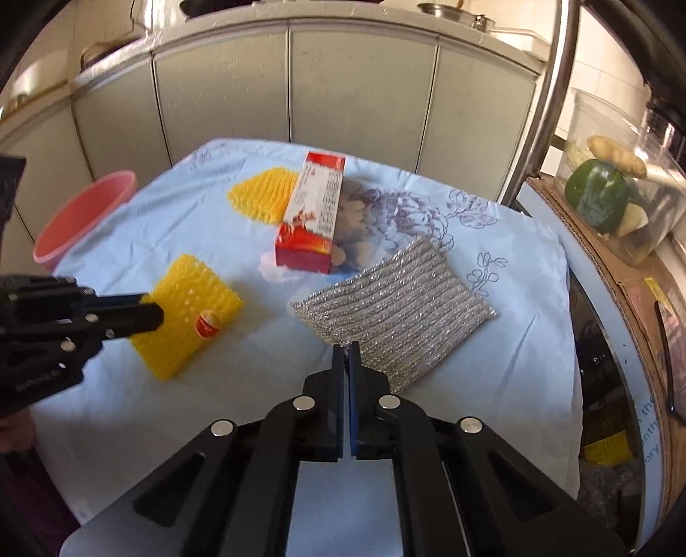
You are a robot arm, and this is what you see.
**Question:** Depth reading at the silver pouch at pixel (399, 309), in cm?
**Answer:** Its depth is about 17.2 centimetres.

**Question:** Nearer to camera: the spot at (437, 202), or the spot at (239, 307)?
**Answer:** Pretty sure it's the spot at (239, 307).

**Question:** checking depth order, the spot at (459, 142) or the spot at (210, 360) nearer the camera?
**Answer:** Looks like the spot at (210, 360).

